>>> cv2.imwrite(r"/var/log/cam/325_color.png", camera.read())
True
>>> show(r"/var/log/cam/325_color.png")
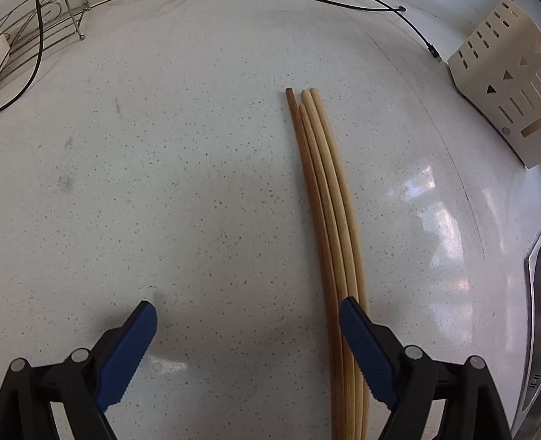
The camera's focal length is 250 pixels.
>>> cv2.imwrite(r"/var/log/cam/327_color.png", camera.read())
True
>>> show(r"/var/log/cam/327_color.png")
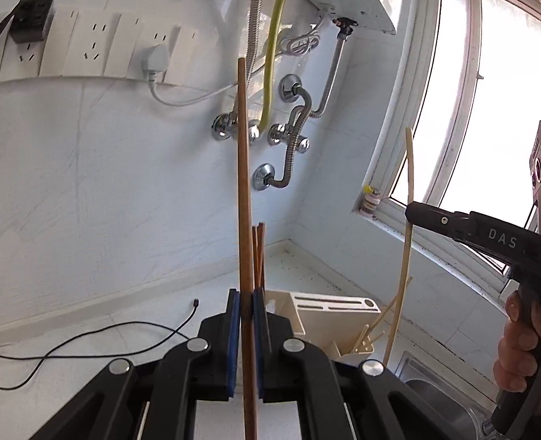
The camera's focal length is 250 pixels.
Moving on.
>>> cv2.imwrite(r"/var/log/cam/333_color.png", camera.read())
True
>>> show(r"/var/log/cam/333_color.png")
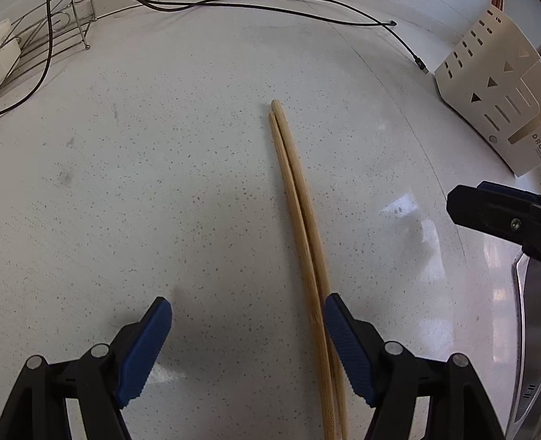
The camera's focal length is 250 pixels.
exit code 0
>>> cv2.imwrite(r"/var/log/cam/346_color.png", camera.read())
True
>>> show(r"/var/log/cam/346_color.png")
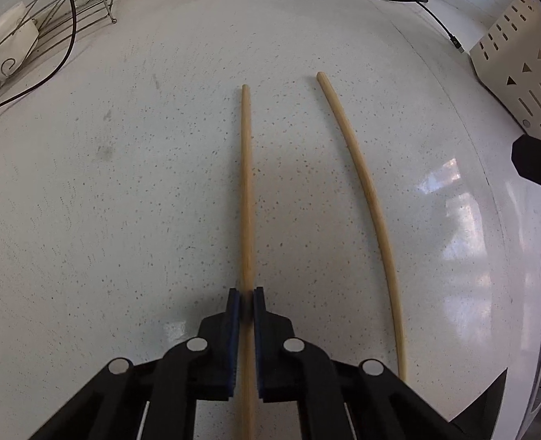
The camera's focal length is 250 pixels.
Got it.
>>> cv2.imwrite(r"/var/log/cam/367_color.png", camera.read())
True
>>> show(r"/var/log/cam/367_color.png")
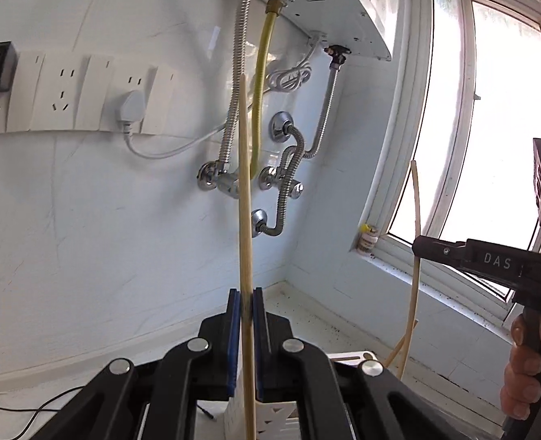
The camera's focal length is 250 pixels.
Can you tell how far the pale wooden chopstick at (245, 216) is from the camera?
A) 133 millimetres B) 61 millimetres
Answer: A)
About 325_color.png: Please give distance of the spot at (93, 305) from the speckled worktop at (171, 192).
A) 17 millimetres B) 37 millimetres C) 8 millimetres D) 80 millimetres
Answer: D)
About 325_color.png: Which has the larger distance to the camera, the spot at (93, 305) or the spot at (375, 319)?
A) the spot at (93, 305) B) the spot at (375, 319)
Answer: B)
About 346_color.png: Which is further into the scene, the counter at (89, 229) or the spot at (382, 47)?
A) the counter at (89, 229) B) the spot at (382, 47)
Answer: B)
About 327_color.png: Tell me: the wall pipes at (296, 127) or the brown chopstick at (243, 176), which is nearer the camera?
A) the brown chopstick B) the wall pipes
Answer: A)
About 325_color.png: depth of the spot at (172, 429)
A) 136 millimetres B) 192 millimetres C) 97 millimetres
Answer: C)
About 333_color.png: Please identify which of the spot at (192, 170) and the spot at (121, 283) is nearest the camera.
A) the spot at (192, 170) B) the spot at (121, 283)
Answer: B)
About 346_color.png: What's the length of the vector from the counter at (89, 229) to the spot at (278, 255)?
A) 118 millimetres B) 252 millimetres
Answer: A)
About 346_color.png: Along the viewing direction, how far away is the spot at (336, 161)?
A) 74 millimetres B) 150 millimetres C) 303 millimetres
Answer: B)
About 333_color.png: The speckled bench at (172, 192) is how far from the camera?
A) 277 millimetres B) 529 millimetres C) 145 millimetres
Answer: C)
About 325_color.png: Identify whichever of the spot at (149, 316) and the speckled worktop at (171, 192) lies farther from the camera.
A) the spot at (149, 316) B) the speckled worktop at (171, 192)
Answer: B)
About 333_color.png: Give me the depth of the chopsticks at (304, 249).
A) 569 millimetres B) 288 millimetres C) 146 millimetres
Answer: C)
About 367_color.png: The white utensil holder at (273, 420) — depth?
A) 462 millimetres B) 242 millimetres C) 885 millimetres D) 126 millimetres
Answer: B)
